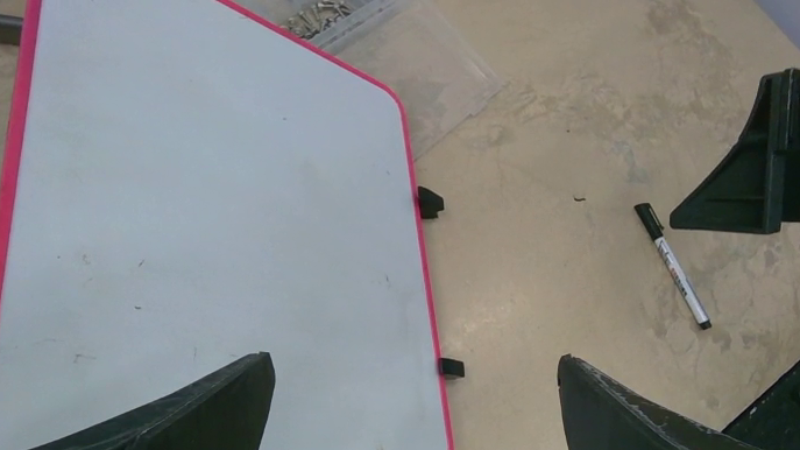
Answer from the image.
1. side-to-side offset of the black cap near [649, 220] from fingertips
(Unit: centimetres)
22 cm right, approximately.
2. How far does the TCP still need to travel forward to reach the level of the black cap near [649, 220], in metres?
That'd be 0.31 m.
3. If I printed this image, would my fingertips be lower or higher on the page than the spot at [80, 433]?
The fingertips are higher in the image.
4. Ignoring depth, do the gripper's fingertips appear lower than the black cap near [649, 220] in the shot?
Yes.
